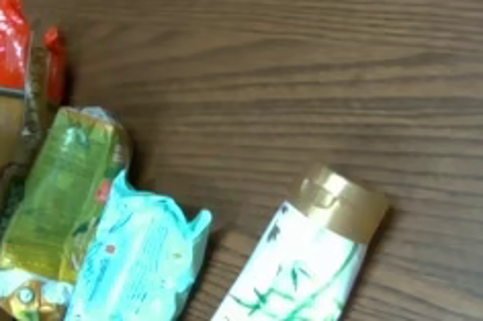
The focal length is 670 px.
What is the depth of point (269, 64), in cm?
41.4
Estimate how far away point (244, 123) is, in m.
0.41
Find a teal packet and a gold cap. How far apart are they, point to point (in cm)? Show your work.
Teal packet: pixel (142, 262), depth ≈ 40.3 cm
Gold cap: pixel (342, 207), depth ≈ 32.9 cm
Gap across the image ≈ 11.5 cm
Depth gap = 40.3 - 32.9 = 7.4 cm
Straight-line distance = √(gap across the image² + depth gap²) = √(11.5² + 7.4²) = 13.7 cm
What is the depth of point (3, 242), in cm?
41.0
